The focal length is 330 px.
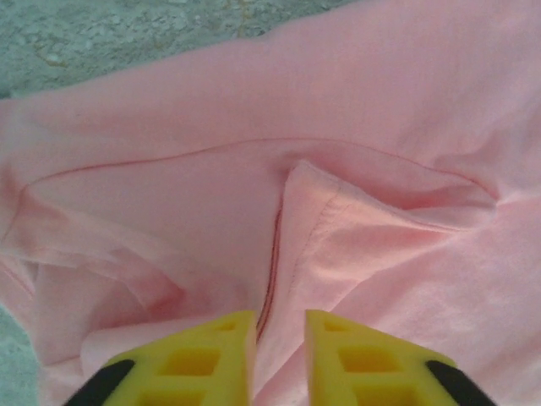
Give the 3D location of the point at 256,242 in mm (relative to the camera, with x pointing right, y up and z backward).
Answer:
(-8, -16, -141)

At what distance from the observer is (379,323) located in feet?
0.481

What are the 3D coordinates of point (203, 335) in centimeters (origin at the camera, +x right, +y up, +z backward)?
(-1.6, -3.0, -7.4)

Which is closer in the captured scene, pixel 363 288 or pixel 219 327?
pixel 219 327

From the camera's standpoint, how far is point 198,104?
136 mm

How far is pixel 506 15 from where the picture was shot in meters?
0.137

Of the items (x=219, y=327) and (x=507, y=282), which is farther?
(x=507, y=282)

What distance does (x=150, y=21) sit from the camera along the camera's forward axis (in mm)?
142

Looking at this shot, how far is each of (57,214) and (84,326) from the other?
5.1cm

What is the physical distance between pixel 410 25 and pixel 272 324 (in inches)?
5.38

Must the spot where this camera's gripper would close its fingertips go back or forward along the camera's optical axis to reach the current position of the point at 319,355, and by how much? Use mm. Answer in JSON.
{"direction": "back", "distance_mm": 27}

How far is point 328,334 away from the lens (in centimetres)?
7.4

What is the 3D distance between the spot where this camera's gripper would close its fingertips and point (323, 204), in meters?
0.058

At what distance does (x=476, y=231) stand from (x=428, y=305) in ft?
0.127

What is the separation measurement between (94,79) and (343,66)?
10.5 cm

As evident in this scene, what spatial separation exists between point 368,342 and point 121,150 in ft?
0.393

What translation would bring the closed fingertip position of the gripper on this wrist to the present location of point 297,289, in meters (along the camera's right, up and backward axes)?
(0.008, -0.001, -0.046)

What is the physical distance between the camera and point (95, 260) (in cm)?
14.4

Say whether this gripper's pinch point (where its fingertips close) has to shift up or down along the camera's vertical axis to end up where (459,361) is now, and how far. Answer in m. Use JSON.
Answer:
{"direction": "down", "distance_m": 0.038}

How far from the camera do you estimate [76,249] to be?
142 millimetres

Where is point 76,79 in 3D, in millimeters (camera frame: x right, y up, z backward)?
(-87, 54, -144)

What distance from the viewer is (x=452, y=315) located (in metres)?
0.149

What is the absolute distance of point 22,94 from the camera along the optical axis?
0.144 m

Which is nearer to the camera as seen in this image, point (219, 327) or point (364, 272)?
point (219, 327)

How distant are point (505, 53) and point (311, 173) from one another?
0.097 m
